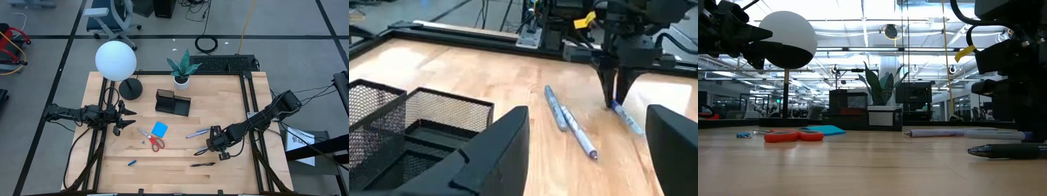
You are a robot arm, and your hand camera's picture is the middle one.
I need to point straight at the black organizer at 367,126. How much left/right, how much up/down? 191 mm left and 115 mm down
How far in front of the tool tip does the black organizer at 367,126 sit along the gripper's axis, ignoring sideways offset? about 179 mm
